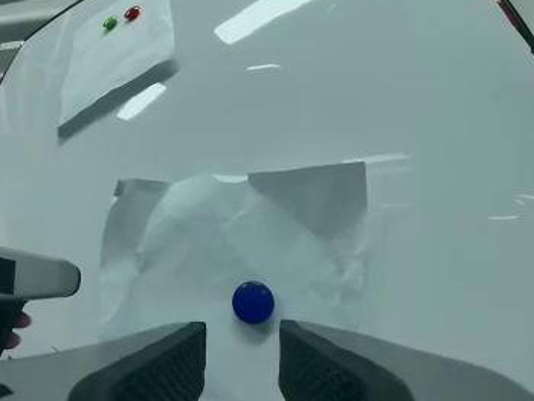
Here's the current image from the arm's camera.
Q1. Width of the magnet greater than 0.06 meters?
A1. No

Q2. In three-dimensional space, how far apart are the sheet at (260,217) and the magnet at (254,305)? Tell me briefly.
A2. Straight-line distance, the sheet to the magnet: 0.063 meters.

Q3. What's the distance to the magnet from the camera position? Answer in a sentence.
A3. The distance between the lens and the magnet is 0.150 meters.

